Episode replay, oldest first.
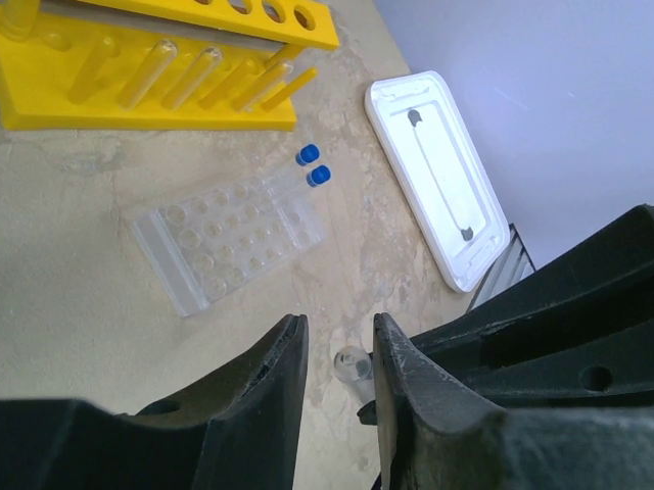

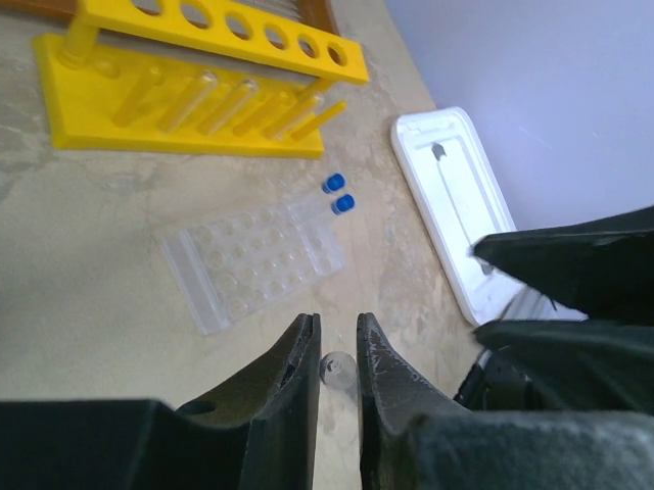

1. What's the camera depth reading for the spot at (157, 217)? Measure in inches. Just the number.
13.1
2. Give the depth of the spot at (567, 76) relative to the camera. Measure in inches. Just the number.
22.8
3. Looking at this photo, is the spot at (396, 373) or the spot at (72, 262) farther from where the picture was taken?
spot at (72, 262)
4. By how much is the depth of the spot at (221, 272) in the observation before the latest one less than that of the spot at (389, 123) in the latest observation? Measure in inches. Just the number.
8.5
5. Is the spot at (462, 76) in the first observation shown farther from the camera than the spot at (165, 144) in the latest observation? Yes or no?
yes
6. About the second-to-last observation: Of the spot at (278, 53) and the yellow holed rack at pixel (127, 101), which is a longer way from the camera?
spot at (278, 53)
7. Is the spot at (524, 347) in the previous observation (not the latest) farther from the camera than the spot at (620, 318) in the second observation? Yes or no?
no
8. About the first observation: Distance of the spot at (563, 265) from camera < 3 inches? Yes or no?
no
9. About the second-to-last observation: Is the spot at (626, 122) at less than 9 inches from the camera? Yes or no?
no
